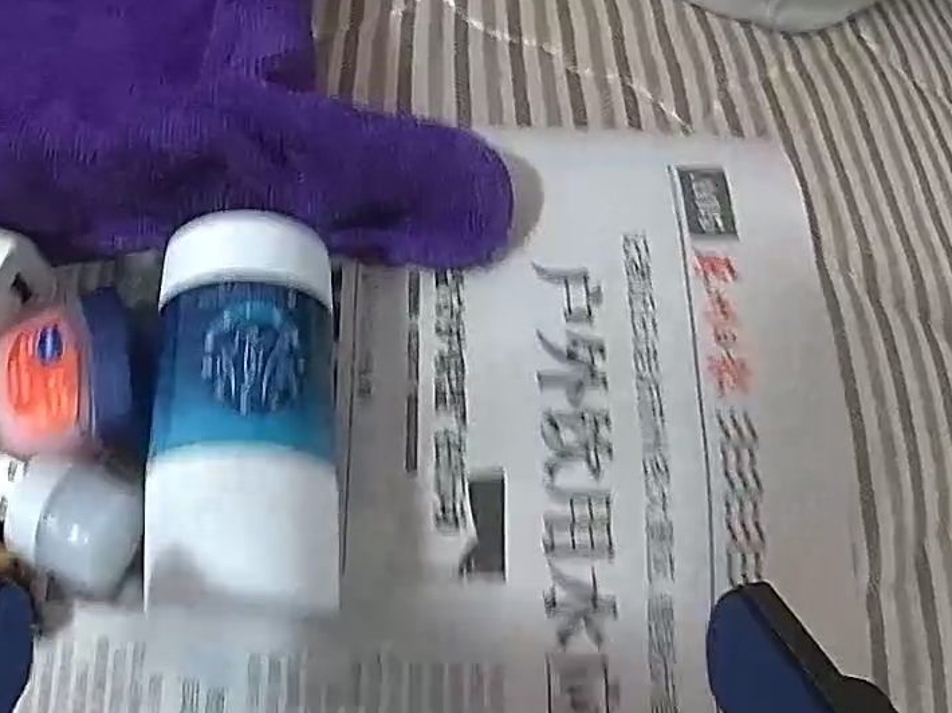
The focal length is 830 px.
[request] Based on the image, is the blue-and-white jar less than 2cm across?
[reply] no
[request] Assuming the camera doesn't move, which way should the blue-and-white jar be pushed sideways so it sits in the horizontal centre of the image?
[reply] right
